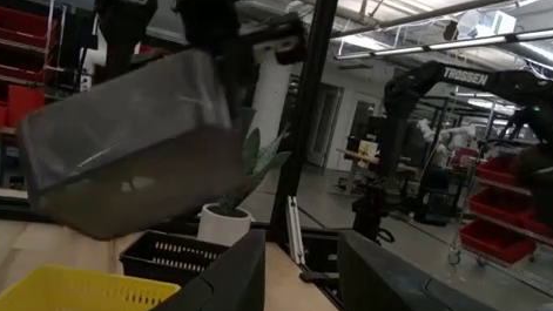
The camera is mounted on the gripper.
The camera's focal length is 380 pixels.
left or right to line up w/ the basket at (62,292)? left
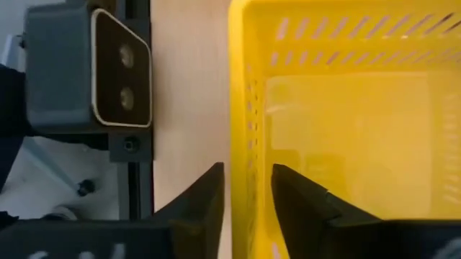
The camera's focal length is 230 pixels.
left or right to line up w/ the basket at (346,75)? right
